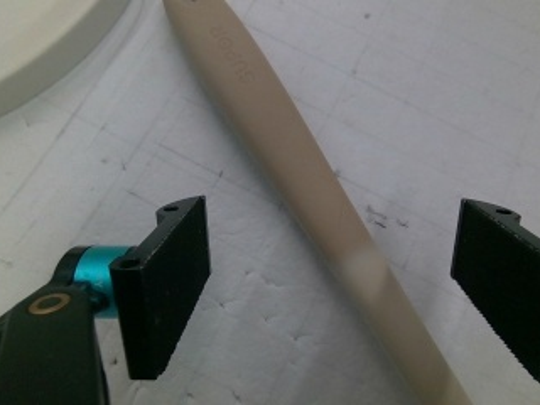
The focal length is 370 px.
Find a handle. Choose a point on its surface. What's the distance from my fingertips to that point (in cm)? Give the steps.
Where the fingertips would meet: pixel (326, 226), depth ≈ 11.4 cm
Handle: pixel (243, 88), depth ≈ 11.9 cm
Ahead = object depth − fingertip depth = 11.9 − 11.4 = 0.5 cm
Right of the fingertips ≈ -2.6 cm
Down from the fingertips ≈ -4.4 cm
Straight-line distance = √(ahead² + right² + down²) = √(0.5² + (-2.6)² + (-4.4)²) = 5.1 cm
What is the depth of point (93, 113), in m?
0.13
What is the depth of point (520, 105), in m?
0.14
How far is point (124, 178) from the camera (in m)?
0.12
